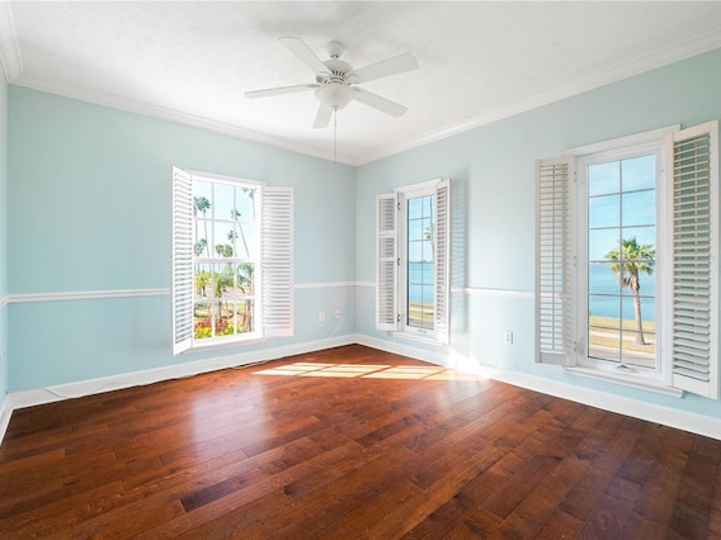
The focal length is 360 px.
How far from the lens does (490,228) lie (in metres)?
3.64

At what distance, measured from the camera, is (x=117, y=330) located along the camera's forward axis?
3344mm

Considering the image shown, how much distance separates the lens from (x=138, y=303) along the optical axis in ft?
11.4

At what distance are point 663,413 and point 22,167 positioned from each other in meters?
5.26

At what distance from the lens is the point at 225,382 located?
355cm

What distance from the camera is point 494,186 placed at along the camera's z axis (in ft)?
11.8

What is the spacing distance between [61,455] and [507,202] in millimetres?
3940

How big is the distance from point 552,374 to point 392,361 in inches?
67.6

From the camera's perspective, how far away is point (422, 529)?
160 centimetres

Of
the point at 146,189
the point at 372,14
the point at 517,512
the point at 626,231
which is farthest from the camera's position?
the point at 146,189

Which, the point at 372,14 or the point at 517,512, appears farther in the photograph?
the point at 372,14

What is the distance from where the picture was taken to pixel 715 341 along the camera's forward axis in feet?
7.47

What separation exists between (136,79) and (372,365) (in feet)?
11.5

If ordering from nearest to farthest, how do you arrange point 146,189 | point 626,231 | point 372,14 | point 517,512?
point 517,512
point 372,14
point 626,231
point 146,189

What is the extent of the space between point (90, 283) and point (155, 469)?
1.96 metres

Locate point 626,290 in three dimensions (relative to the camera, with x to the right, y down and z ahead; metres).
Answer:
(2.11, 0.17, 2.87)

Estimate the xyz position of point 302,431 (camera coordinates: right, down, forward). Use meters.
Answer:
(-0.40, 1.13, 2.52)

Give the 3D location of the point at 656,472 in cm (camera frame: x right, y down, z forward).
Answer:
(168, 115, 204)

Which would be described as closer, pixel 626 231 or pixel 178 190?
pixel 626 231

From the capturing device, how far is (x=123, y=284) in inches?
133

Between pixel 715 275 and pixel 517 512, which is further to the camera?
pixel 715 275

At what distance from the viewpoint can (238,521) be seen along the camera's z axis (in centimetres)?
165

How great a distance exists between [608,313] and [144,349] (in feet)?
13.7
